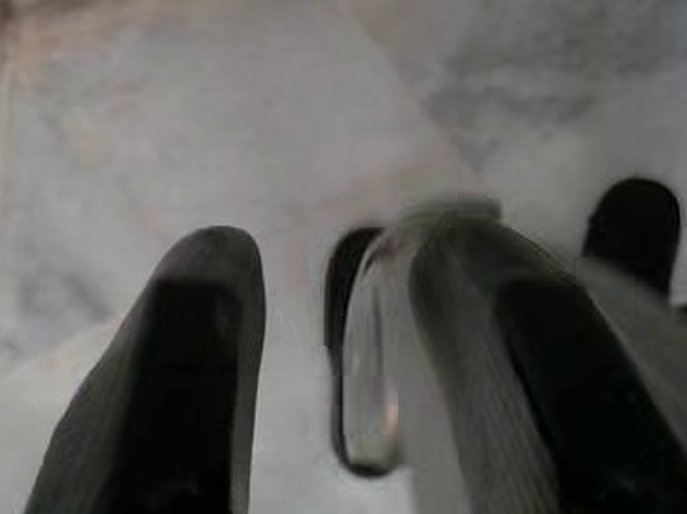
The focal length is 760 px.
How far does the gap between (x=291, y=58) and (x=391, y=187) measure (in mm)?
135

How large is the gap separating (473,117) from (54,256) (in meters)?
0.37

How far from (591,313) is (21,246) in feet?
2.04

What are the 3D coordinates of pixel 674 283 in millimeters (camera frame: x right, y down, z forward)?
(276, 21, 659)

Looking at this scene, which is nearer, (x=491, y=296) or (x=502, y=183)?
(x=491, y=296)

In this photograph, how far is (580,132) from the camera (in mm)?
638

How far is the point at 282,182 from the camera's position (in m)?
0.63

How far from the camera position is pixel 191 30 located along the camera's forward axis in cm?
60.8

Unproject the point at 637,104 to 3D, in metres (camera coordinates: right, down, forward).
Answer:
(0.243, -0.127, 0.639)

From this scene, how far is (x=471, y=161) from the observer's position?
0.64 metres

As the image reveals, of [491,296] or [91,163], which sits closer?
[491,296]

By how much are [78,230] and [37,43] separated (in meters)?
0.16

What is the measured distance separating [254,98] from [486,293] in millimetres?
561

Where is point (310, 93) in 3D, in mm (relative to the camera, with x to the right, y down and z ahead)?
(-27, -136, 619)

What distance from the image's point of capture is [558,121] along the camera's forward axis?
0.64 metres

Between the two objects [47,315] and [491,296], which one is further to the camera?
[47,315]

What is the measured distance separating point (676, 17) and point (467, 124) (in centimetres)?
19.4

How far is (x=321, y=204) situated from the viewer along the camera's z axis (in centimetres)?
63.1

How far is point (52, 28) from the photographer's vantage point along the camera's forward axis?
601mm

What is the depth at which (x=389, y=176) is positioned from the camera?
632 millimetres

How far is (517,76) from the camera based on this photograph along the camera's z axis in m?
0.63
